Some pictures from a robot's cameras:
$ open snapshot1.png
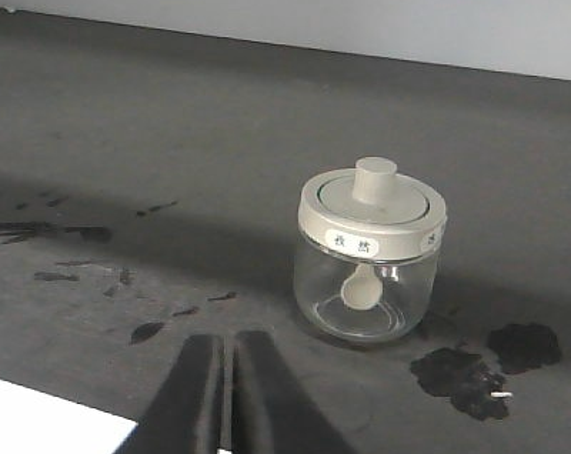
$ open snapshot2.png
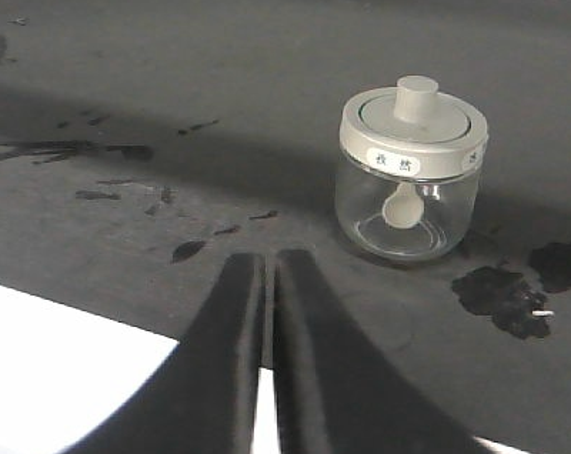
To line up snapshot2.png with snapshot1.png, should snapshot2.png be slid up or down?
down
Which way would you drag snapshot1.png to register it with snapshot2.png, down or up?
up
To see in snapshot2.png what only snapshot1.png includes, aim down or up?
up
